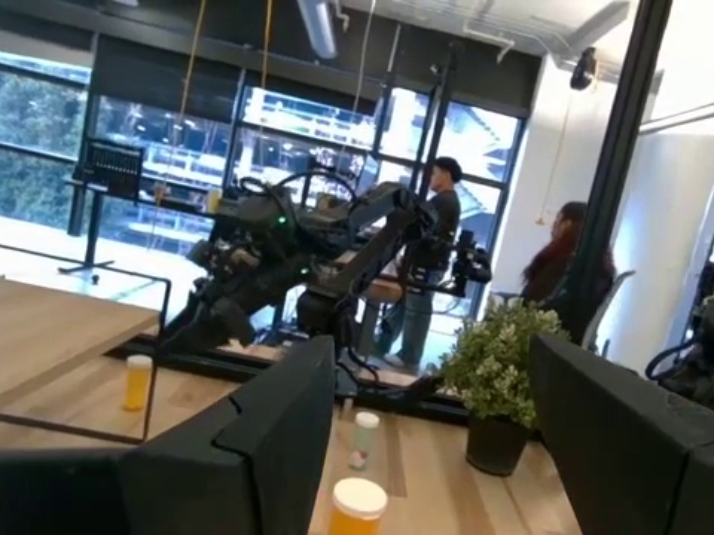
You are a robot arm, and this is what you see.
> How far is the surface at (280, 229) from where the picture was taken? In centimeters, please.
58.8 cm
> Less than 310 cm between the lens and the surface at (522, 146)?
no
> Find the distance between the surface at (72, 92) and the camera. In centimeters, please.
396.0 cm
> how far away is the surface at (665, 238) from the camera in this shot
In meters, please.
3.673 m
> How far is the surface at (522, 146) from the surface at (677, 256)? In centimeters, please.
151.1 cm
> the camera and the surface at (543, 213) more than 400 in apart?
no
